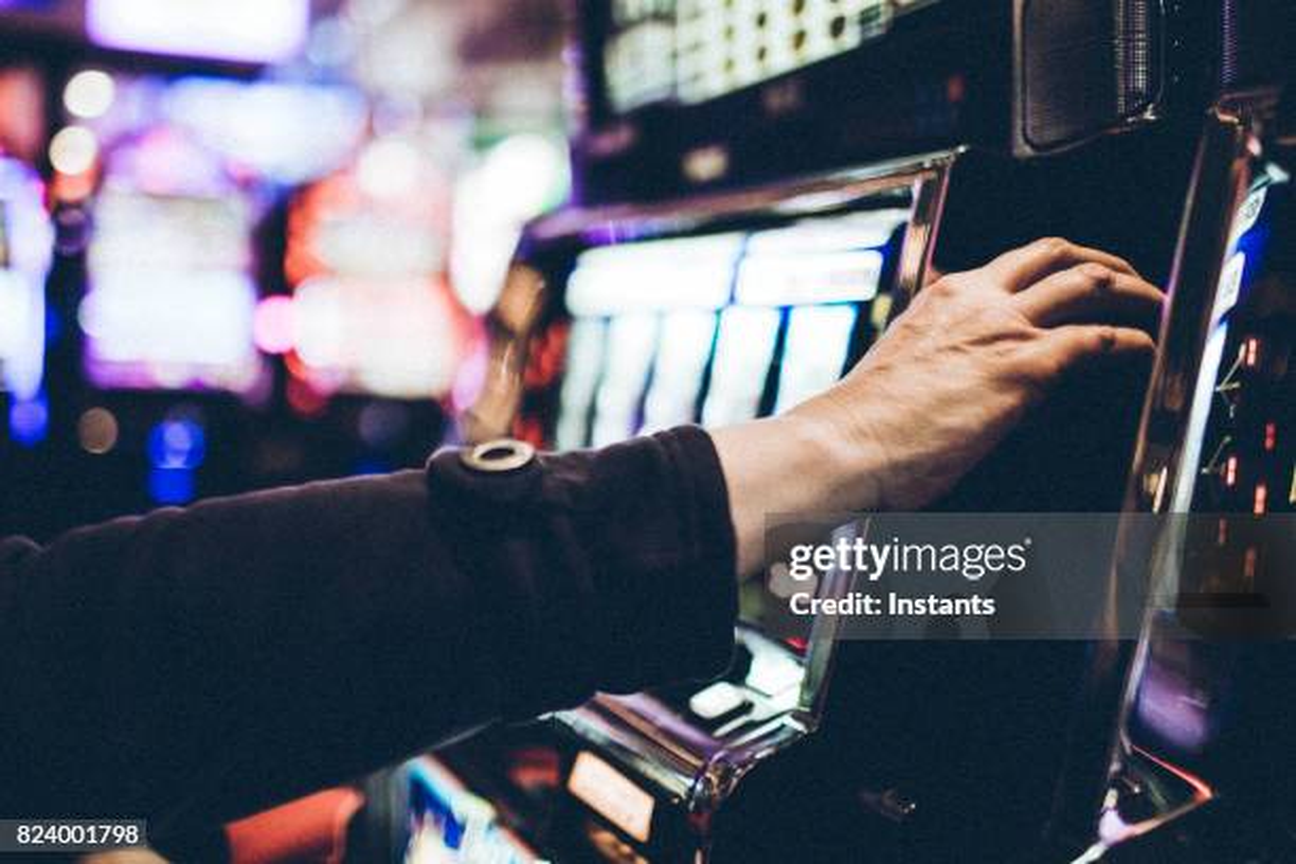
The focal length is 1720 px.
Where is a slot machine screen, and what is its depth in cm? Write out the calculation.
Location: (721, 333)
Endpoints: (551, 435), (907, 219)
Apparent size = sqrt((907 - 551)^2 + (435 - 219)^2) = 416 px
Actual size ≈ 28.0 cm
Distance = focal length * actual size / apparent size = 1720 * 28.0 / 416 = 115.8 cm
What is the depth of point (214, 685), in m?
0.761
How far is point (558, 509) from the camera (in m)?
0.776
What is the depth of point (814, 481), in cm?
79.5
